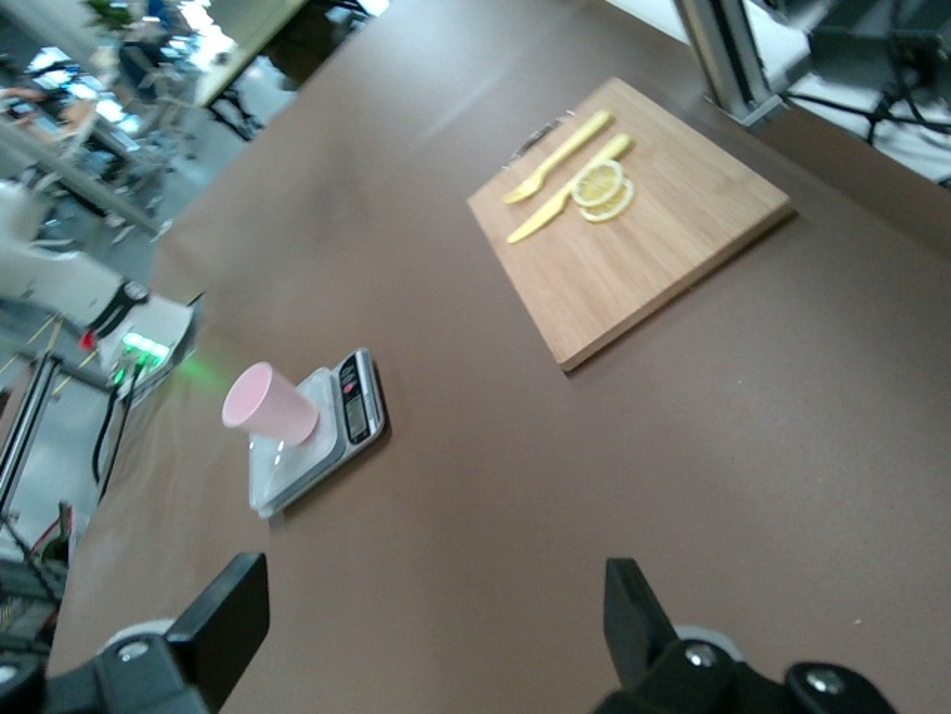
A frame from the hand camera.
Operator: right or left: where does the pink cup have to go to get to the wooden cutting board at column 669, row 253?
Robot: Right.
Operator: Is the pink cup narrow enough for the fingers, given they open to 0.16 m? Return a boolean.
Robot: True
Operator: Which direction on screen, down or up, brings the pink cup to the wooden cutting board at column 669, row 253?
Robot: Up.
